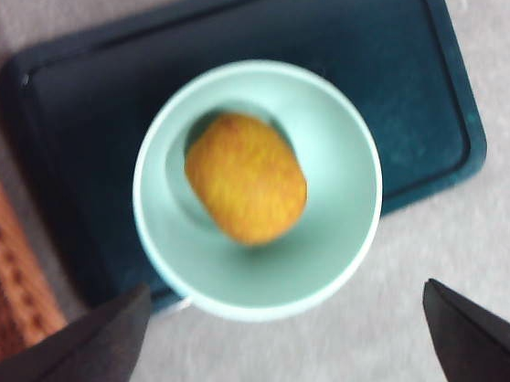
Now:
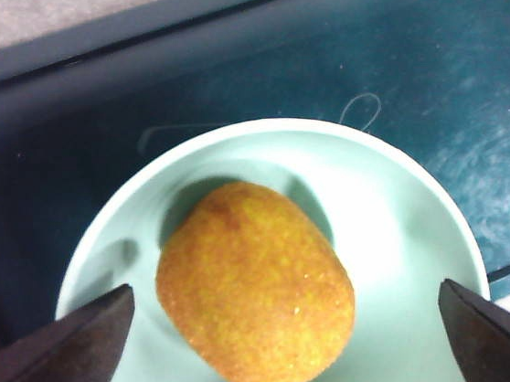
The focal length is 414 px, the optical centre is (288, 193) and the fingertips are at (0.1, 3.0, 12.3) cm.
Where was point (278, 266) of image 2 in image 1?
[260, 156]
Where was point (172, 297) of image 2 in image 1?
[197, 173]
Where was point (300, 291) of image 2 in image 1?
[273, 171]
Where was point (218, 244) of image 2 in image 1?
[225, 141]
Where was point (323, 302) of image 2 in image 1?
[286, 180]
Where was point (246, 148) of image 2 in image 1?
[240, 87]
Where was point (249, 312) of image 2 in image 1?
[242, 181]
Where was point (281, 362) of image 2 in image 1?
[261, 215]
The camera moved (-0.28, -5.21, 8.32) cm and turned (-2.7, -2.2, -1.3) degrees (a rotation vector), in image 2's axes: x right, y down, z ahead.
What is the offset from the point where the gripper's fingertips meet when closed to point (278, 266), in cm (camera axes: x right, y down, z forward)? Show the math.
Same point in image 1: (260, 156)
Lens distortion: small
Corrected for the turn = (260, 156) rotated by (2.7, 2.2, 1.3) degrees = (277, 136)
Disparity in y = 136 - 266 = -130 px
Pixels from centre = 136 - 193 = -57 px
Depth = (focal length * move down - pixels from centre * move ahead) / disparity = (414 * (-5.21) - (-57) * 8.32) / (-130) = (-2156.94 - (-474.24)) / (-130) = -1682.7 / (-130) = 12.9 cm
Right of the camera = (x - centre x) * depth / focal length = (278 - 288) * 12.9 / 414 = -0.3 cm
Down from the camera = (y - centre y) * depth / focal length = (266 - 193) * 12.9 / 414 = 2.3 cm
Offset = (right, down, depth) - fingertips = (-0.3, 2.3, 12.9) - (0.1, 3.0, 12.3) = (-0.4, -0.7, 0.6) cm
Is that point where the fingertips would close? maybe
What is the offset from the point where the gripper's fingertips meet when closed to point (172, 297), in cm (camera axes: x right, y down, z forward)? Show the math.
Same point in image 1: (197, 173)
Lens distortion: small
Corrected for the turn = (197, 173) rotated by (2.7, 2.2, 1.3) degrees = (214, 152)
Disparity in y = 152 - 297 = -145 px
Pixels from centre = 152 - 193 = -41 px
Depth = (focal length * move down - pixels from centre * move ahead) / disparity = (414 * (-5.21) - (-41) * 8.32) / (-145) = (-2156.94 - (-341.12)) / (-145) = -1815.82 / (-145) = 12.5 cm
Right of the camera = (x - centre x) * depth / focal length = (172 - 288) * 12.5 / 414 = -3.5 cm
Down from the camera = (y - centre y) * depth / focal length = (297 - 193) * 12.5 / 414 = 3.1 cm
Offset = (right, down, depth) - fingertips = (-3.5, 3.1, 12.5) - (0.1, 3.0, 12.3) = (-3.6, 0.1, 0.2) cm
Is that point where the fingertips would close? maybe
